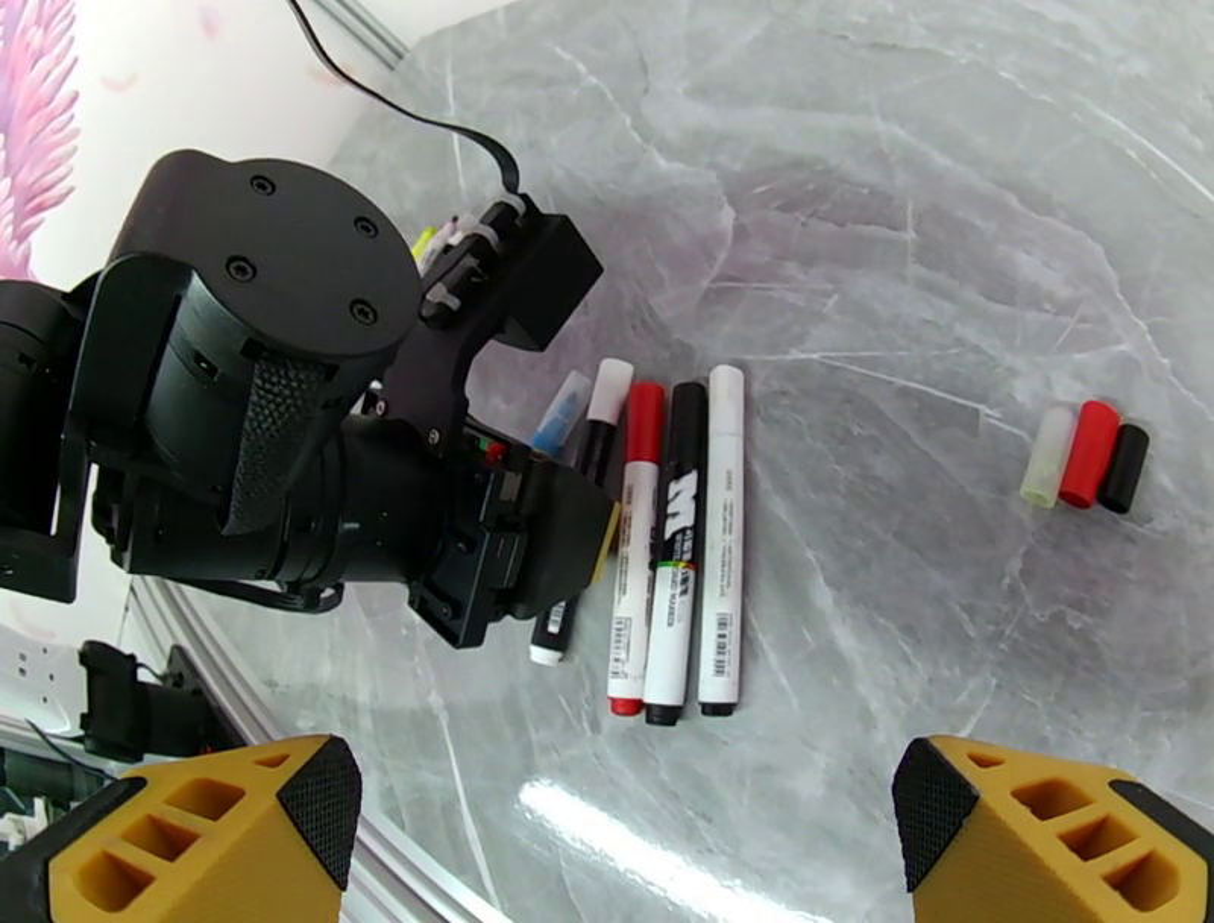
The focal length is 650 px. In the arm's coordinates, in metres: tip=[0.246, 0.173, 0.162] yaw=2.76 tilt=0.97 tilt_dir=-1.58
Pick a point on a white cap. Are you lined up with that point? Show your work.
White cap: pixel (613, 383)
Where the gripper would land if lowered vertically: (826, 736)
Offset right in the picture: about -0.084 m
Offset up in the picture: about 0.164 m
Picture right, in the arm's axes = (cos(yaw), sin(yaw)) = (cos(2.76), sin(2.76)) = (-0.928, 0.372)
Picture up, in the arm's axes = (-sin(yaw), cos(yaw)) = (-0.372, -0.928)
Move = offset right * picture right + offset up * picture up = -0.084 * (-0.928, 0.372) + 0.164 * (-0.372, -0.928) = (0.017, -0.183) m
Goal = tip + move = (0.246, 0.173) + (0.017, -0.183) = (0.263, -0.010) m
Length of the move = sqrt(0.017^2 + (-0.183)^2) = 0.184 m
Lined up (within 0.02 m)? 0.184 >= 0.02, so no
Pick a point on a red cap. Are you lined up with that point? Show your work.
Red cap: pixel (647, 398)
Where the gripper would land if lowered vertically: (826, 736)
Offset right in the picture: about -0.065 m
Offset up in the picture: about 0.148 m
Picture right, in the arm's axes = (cos(yaw), sin(yaw)) = (cos(2.76), sin(2.76)) = (-0.928, 0.372)
Picture up, in the arm's axes = (-sin(yaw), cos(yaw)) = (-0.372, -0.928)
Move = offset right * picture right + offset up * picture up = -0.065 * (-0.928, 0.372) + 0.148 * (-0.372, -0.928) = (0.005, -0.162) m
Goal = tip + move = (0.246, 0.173) + (0.005, -0.162) = (0.251, 0.011) m
Length of the move = sqrt(0.005^2 + (-0.162)^2) = 0.162 m
Lined up (within 0.02 m)? 0.162 >= 0.02, so no
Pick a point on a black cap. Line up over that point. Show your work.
Black cap: pixel (1119, 488)
Where the gripper would land if lowered vertically: (826, 736)
Offset right in the picture: about 0.126 m
Offset up in the picture: about 0.070 m
Picture right, in the arm's axes = (cos(yaw), sin(yaw)) = (cos(2.76), sin(2.76)) = (-0.928, 0.372)
Picture up, in the arm's axes = (-sin(yaw), cos(yaw)) = (-0.372, -0.928)
Move = offset right * picture right + offset up * picture up = 0.126 * (-0.928, 0.372) + 0.070 * (-0.372, -0.928) = (-0.143, -0.018) m
Goal = tip + move = (0.246, 0.173) + (-0.143, -0.018) = (0.103, 0.155) m
Length of the move = sqrt((-0.143)^2 + (-0.018)^2) = 0.144 m
Lined up before the move (within 0.02 m)? 0.144 >= 0.02, so no
